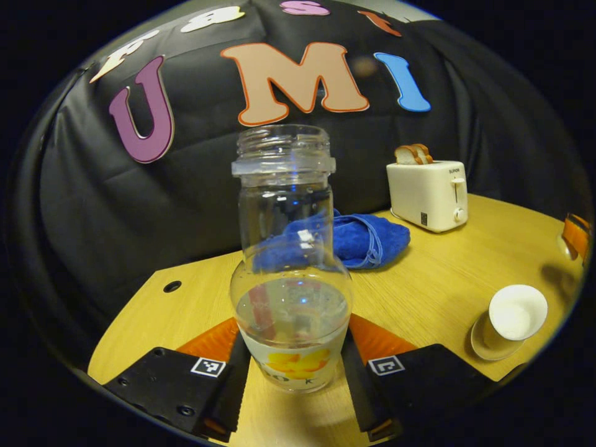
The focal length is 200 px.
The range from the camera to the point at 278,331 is 7.1 cm.
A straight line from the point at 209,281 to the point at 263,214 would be 37.4 cm long.
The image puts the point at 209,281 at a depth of 37.3 cm.
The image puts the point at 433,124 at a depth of 44.3 cm.
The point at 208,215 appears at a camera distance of 45.8 cm.
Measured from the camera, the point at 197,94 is 33.1 cm away.
